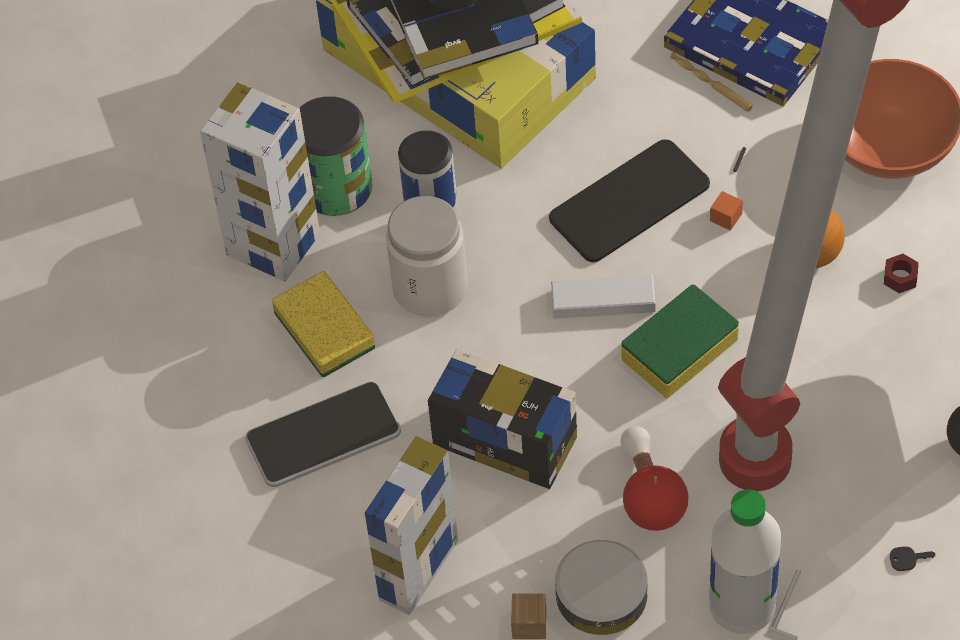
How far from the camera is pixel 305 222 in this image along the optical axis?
9.458 feet

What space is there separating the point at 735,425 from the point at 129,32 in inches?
32.10

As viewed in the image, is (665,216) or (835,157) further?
(665,216)

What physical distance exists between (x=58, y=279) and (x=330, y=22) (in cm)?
39.0

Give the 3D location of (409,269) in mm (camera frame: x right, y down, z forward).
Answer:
(-68, -49, 2798)

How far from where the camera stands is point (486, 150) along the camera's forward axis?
2.957 meters

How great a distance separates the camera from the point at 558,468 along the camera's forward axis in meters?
2.754

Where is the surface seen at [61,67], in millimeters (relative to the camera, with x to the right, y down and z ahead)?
(-443, -267, 3066)

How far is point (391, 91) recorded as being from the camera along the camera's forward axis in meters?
2.910

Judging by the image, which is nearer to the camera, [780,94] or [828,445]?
[828,445]

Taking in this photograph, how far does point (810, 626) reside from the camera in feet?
8.723

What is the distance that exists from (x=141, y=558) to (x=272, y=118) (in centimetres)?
43.5

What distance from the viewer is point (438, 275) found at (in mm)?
2805

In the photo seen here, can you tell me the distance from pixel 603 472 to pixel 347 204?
15.71 inches

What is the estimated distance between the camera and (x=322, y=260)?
2912 mm

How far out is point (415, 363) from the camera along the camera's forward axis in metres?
2.838

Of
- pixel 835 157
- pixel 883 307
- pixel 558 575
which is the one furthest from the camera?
pixel 883 307
